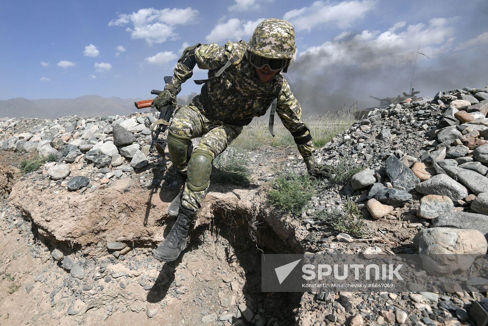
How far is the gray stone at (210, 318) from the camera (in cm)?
317.4
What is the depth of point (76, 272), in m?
3.318
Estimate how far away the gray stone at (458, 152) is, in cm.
273.2
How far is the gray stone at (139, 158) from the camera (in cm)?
376.8
